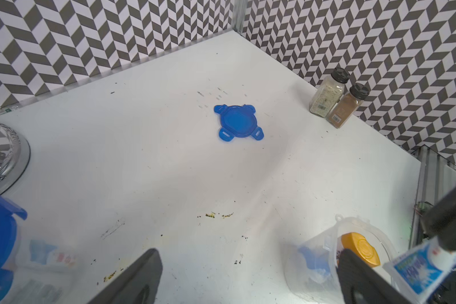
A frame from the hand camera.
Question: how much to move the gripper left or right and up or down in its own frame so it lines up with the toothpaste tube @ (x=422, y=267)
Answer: Right by 4.7 inches, then down by 1.4 inches.

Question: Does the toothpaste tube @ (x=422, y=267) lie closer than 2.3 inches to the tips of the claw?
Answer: No.

